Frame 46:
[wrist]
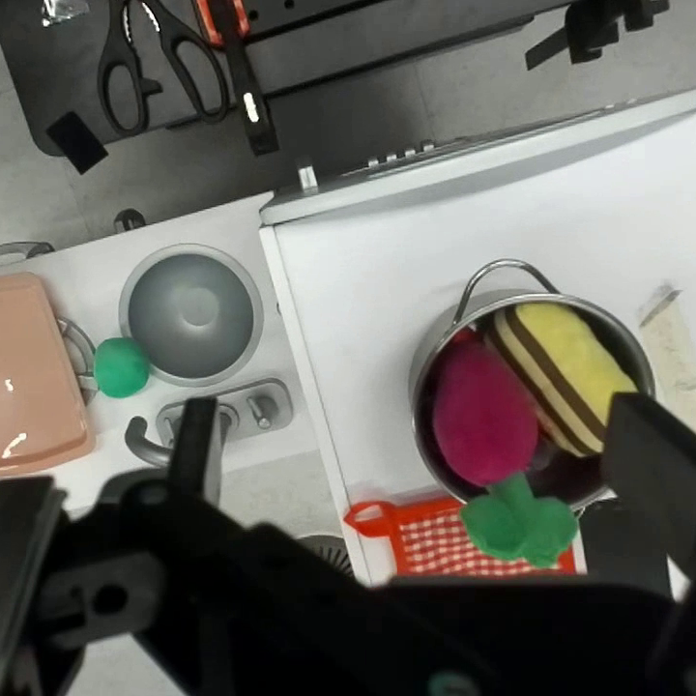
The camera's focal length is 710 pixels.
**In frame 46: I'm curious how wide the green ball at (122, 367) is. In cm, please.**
Approximately 6.1 cm.

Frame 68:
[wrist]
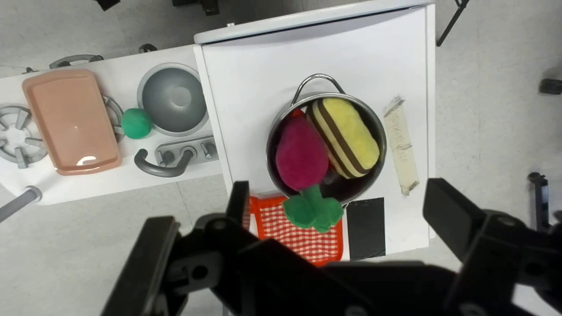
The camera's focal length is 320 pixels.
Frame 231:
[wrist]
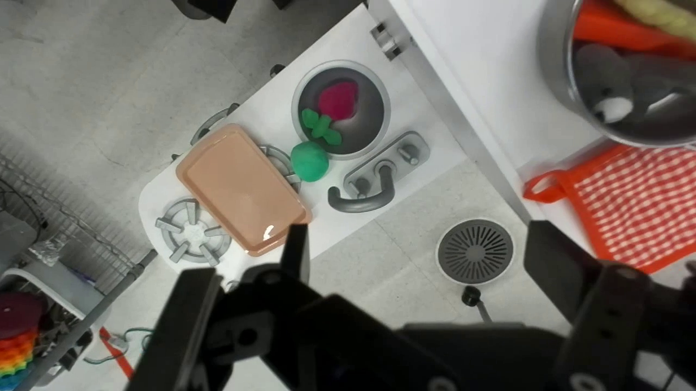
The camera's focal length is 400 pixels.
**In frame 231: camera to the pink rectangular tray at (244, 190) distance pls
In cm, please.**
Approximately 69.7 cm.

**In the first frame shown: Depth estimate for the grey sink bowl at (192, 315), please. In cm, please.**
Approximately 83.8 cm.

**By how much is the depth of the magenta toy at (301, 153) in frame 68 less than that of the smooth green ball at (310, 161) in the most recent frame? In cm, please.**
35.3 cm.

